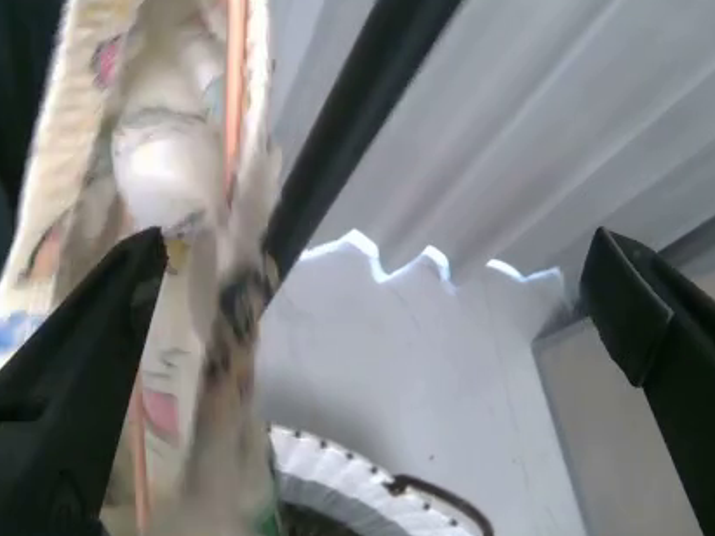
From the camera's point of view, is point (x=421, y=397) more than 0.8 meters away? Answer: Yes
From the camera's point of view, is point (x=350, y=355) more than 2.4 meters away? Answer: No
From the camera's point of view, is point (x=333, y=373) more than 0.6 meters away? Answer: Yes
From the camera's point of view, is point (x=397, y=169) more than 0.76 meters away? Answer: Yes
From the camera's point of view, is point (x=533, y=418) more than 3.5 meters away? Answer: No
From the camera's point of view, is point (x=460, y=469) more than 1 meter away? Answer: Yes
